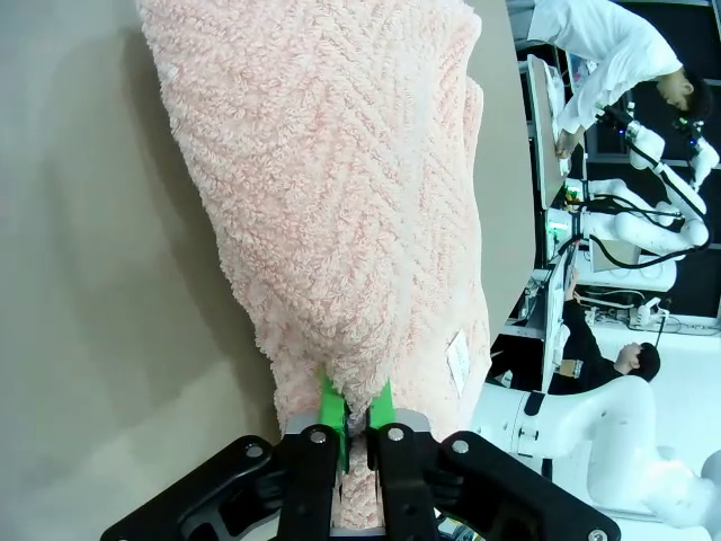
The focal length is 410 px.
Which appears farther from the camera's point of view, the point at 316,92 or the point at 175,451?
the point at 175,451

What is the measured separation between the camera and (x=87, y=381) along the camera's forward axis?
0.113 meters

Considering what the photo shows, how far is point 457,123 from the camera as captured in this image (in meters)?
0.203

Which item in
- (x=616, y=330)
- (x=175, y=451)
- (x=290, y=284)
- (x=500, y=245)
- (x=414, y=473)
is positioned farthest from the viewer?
(x=616, y=330)

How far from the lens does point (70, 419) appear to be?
0.350 feet

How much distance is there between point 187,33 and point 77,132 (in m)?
0.050

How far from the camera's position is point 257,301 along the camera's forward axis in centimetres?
12.4

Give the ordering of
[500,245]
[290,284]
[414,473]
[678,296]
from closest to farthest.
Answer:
[414,473], [290,284], [500,245], [678,296]

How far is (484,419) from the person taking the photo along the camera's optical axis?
62.9 cm

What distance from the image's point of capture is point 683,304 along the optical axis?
3085mm

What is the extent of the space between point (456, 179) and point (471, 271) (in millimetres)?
57

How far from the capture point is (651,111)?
8.967 feet

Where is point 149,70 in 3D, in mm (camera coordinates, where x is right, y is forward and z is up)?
(-77, 123, 75)

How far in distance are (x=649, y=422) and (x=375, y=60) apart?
0.673m

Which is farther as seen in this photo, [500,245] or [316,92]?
[500,245]

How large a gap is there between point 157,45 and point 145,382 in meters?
0.113

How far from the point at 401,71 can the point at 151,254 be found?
4.25 inches

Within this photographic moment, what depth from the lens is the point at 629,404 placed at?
53.5 cm

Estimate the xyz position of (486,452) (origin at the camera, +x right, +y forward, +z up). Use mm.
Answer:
(34, 100, -48)

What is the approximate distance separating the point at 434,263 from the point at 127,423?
0.501 feet

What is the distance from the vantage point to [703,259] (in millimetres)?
2843

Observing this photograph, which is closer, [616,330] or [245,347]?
[245,347]

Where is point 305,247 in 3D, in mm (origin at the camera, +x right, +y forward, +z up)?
(-15, 112, 8)
